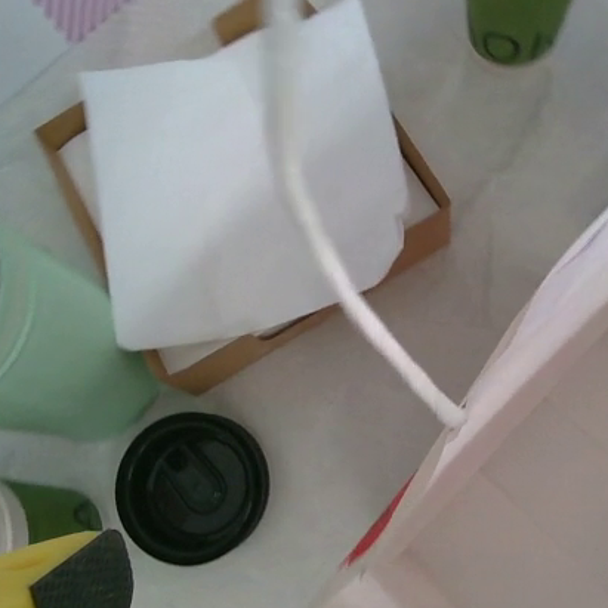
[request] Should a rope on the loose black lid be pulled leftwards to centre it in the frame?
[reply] no
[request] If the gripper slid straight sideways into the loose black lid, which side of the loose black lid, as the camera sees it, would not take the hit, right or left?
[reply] left
